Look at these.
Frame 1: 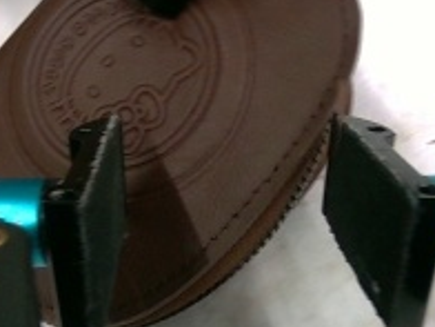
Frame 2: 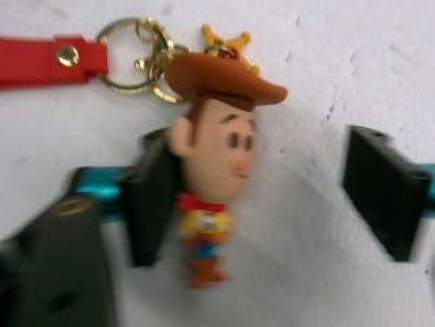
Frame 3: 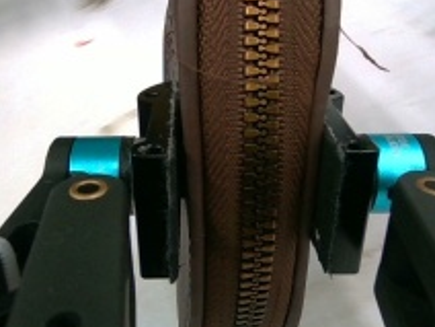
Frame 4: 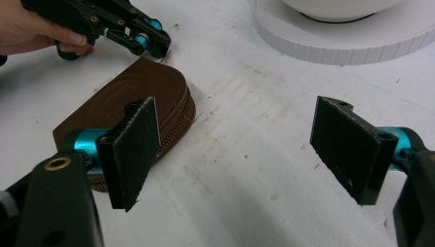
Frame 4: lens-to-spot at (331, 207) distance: 4.8 in
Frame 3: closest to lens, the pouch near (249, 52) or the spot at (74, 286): the spot at (74, 286)
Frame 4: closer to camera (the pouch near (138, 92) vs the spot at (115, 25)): the pouch near (138, 92)
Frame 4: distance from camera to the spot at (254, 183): 5.5 in
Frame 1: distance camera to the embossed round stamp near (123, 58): 4.6 in
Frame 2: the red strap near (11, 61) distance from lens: 4.5 in
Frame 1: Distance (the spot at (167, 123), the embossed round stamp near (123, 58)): 0.9 in
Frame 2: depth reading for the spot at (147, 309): 3.9 in
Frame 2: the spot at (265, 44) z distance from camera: 4.8 in
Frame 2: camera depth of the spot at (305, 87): 4.6 in
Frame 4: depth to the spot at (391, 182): 4.4 in
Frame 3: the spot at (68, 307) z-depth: 2.1 in
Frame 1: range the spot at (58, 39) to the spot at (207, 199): 2.5 in
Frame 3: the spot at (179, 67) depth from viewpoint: 3.2 in
